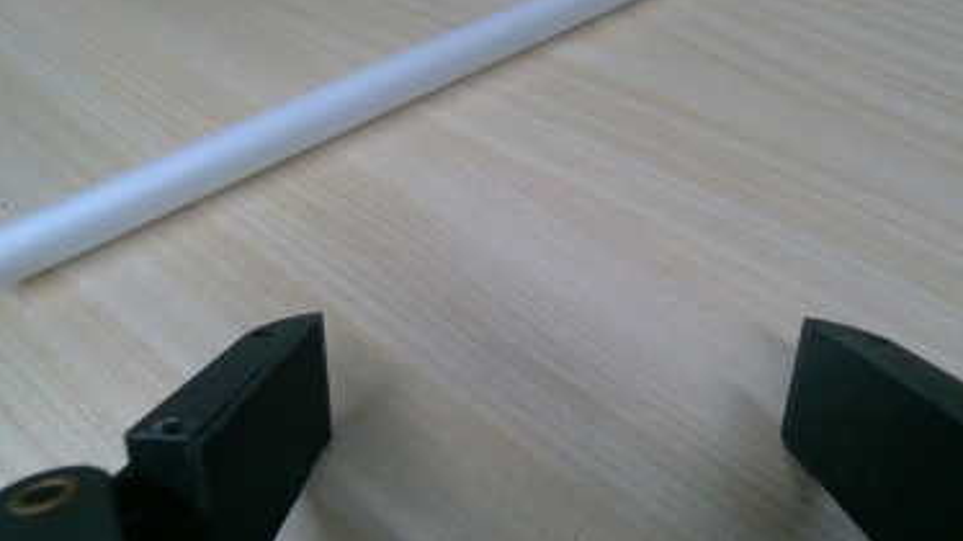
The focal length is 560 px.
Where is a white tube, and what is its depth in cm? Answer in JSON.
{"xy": [68, 227], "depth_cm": 11.5}
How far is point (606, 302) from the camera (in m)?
0.114
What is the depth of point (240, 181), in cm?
12.9
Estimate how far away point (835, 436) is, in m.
0.077
